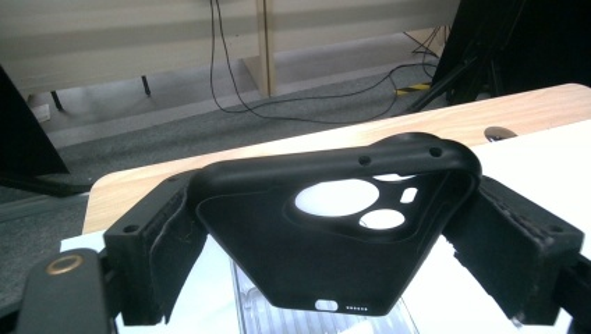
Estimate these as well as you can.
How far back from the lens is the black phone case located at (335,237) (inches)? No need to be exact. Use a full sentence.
From where the picture was taken, the black phone case located at (335,237) is about 4 in away.
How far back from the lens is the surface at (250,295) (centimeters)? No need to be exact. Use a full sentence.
From the viewpoint of this photo, the surface at (250,295) is 26 cm away.
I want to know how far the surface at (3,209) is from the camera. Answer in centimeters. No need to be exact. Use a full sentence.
Measured from the camera, the surface at (3,209) is 114 cm away.
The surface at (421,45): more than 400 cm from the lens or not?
no
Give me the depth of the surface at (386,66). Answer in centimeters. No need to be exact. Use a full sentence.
The range from the camera to the surface at (386,66) is 191 cm.
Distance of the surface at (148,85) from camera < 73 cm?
no
